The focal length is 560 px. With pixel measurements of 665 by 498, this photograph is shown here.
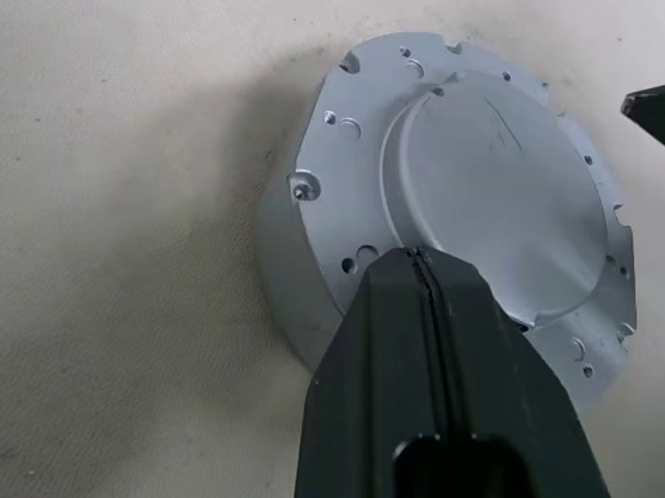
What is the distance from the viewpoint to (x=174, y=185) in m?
0.125

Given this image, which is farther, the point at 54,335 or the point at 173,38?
the point at 173,38

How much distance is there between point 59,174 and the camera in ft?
0.381

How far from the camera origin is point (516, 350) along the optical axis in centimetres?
6.6

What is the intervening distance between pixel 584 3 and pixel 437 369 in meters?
0.238

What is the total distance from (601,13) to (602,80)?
0.143ft

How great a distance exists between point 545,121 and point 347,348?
9.6cm

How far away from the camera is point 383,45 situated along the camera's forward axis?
0.129 metres

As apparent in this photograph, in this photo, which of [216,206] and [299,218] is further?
[216,206]

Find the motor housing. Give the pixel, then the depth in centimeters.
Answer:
(285, 295), 11.4 centimeters

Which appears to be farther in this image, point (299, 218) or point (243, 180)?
point (243, 180)

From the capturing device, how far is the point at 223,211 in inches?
5.05

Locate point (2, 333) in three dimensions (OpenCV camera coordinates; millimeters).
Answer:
(-59, 15, 104)

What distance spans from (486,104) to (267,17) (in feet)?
0.222

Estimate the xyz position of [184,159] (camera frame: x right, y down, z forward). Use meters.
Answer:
(-0.034, -0.021, 0.128)

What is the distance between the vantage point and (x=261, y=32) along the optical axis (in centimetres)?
15.1

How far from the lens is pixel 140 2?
138 millimetres

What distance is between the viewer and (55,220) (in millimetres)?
113
